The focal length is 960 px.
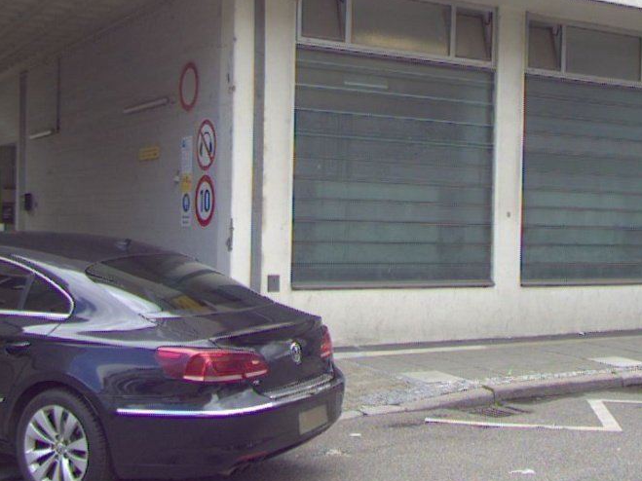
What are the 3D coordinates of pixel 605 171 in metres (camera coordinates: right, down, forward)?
(3.91, -0.91, 13.39)

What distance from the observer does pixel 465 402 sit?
8.61m

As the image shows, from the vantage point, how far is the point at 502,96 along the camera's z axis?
12.3 m

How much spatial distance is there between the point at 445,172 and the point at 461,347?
7.53 ft

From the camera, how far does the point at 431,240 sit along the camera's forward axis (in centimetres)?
1194

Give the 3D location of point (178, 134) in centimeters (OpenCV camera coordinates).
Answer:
(-171, -122, 1138)

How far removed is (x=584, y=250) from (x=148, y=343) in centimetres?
943

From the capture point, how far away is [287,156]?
10.8 m

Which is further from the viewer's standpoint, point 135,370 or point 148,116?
point 148,116

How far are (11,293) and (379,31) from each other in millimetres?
6802

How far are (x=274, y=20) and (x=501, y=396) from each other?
15.1 ft

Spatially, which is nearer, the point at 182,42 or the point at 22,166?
the point at 182,42

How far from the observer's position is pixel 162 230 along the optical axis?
11.8m

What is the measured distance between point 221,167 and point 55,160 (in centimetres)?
655

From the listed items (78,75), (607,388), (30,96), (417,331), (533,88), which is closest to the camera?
(607,388)

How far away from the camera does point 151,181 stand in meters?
12.2

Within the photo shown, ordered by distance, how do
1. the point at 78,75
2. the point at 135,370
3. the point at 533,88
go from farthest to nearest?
the point at 78,75, the point at 533,88, the point at 135,370

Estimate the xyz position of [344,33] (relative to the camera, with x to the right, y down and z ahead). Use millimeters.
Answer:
(259, -2305, 11081)

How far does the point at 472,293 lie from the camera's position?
12.1m

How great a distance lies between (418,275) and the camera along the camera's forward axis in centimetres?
1175

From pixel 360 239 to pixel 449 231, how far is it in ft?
4.30

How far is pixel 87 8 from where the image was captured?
13.3 meters

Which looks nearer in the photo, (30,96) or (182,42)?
(182,42)
